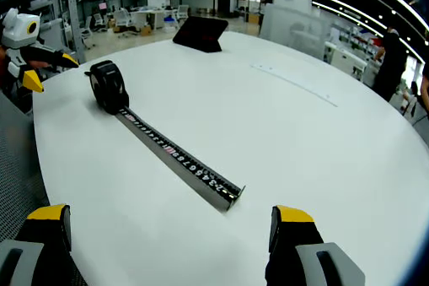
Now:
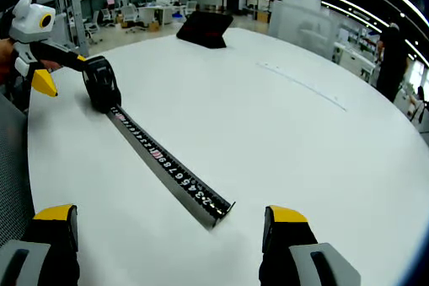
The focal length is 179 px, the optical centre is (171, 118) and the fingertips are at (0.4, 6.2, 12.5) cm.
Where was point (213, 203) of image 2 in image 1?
[225, 189]
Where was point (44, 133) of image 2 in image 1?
[53, 135]
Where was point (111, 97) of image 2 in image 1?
[120, 99]
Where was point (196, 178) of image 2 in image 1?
[208, 168]
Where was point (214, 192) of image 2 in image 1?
[225, 180]
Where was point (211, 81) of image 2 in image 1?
[210, 83]
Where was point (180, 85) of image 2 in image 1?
[182, 87]
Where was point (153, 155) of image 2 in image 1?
[167, 151]
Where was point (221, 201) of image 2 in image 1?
[232, 187]
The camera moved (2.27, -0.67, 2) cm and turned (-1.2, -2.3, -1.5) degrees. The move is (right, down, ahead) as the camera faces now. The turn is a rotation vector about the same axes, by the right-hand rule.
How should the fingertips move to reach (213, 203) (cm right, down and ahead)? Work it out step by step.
Same point in image 1: (225, 189)
Lens distortion: noticeable, but triangulation still works here
Corrected for the turn = (225, 189) rotated by (1.2, 2.3, 1.5) degrees = (231, 187)
Parallax in x = 231 - 213 = 18 px
Pixels from centre = 231 - 171 = 60 px
Depth = (focal length * move right - pixels from centre * move ahead) / parallax = (179 * 2.27 - 60 * 2) / 18 = (406.33 - 120) / 18 = 286.33 / 18 = 15.9 cm
Right of the camera: about 4.2 cm
Down from the camera: about 8.4 cm
From the fingertips = (right, down, depth) - fingertips = (4.2, 8.4, 15.9) - (0.4, 6.2, 12.5) = (3.8, 2.2, 3.4) cm
If I closed now, would that point be between the fingertips? no
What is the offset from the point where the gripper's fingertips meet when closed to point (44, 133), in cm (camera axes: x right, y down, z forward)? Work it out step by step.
Same point in image 1: (53, 135)
Lens distortion: too large to triangulate
Depth by eye: about 24.6 cm
Right of the camera: about -21.4 cm
Down from the camera: about 2.6 cm
From the fingertips = (right, down, depth) - fingertips = (-21.4, 2.6, 24.6) - (0.4, 6.2, 12.5) = (-21.8, -3.6, 12.1) cm
If I closed now, would that point be between the fingertips? no
